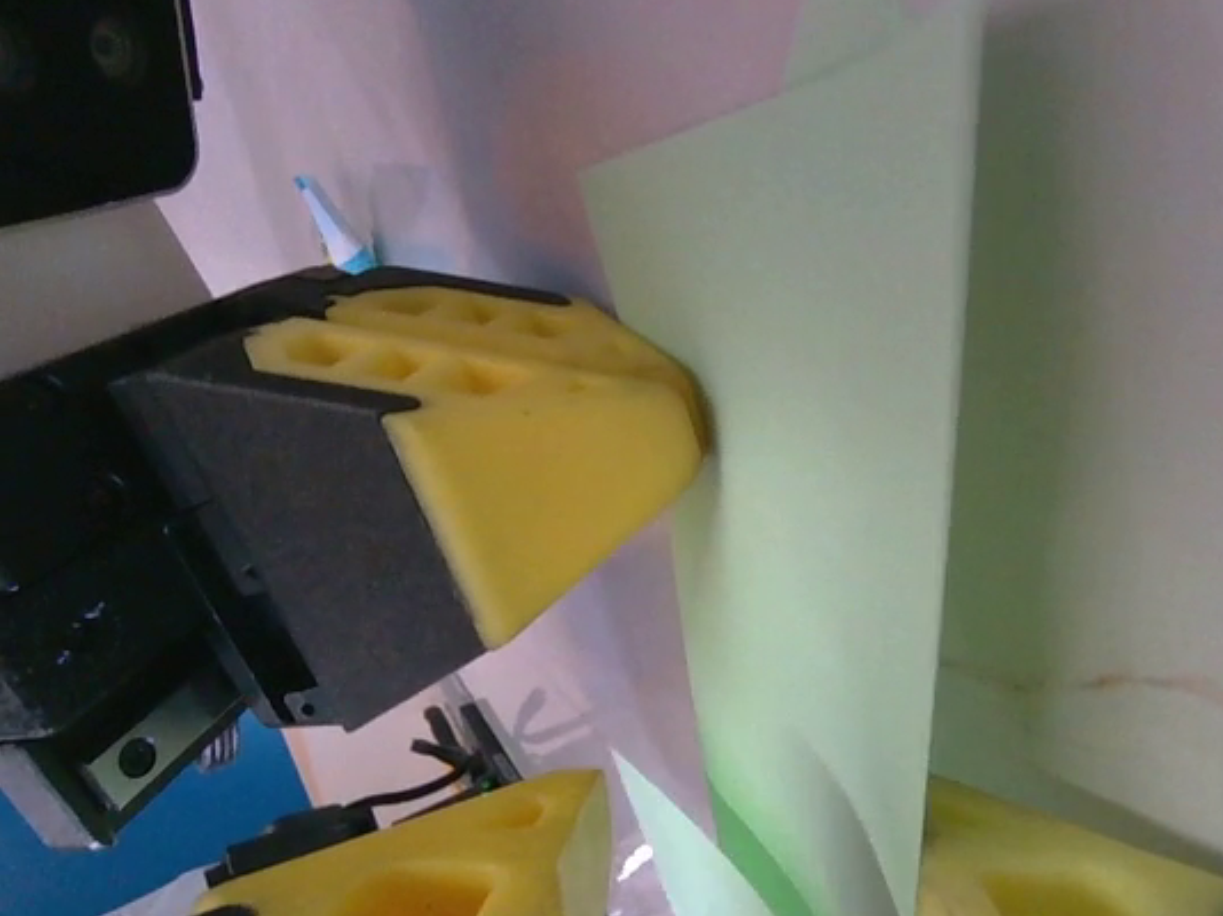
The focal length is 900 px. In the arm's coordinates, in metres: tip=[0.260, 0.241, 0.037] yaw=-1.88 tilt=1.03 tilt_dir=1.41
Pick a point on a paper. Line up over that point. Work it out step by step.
Paper: pixel (784, 243)
Where the gripper would land: (939, 709)
Error right in the picture ~ -0.033 m
Error up in the picture ~ 0.046 m
Picture right, in the arm's axes = (cos(yaw), sin(yaw)) = (cos(-1.88), sin(-1.88)) = (-0.304, -0.953)
Picture up, in the arm's axes = (-sin(yaw), cos(yaw)) = (0.953, -0.304)
Move = error right * picture right + error up * picture up = -0.033 * (-0.304, -0.953) + 0.046 * (0.953, -0.304) = (0.054, 0.017) m
New position = tip + move = (0.260, 0.241) + (0.054, 0.017) = (0.314, 0.258) m
Distance to move = sqrt(0.054**2 + 0.017**2) = 0.057 m
Lined up before moving (within 0.02 m)? 0.057 >= 0.02, so no
